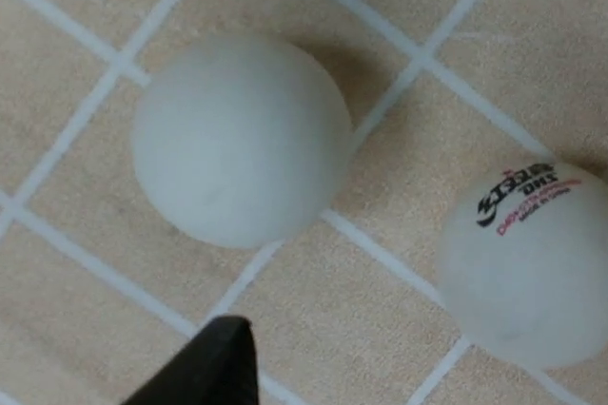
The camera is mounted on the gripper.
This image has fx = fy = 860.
Prompt: 1.8 cm wide hole, the table tennis ball located at (244, 122) pass or not
Reply YES or NO.
Response: NO

Prompt: Please tell me the depth of the table tennis ball located at (244, 122) as seen from the camera.
Response: 14.3 cm

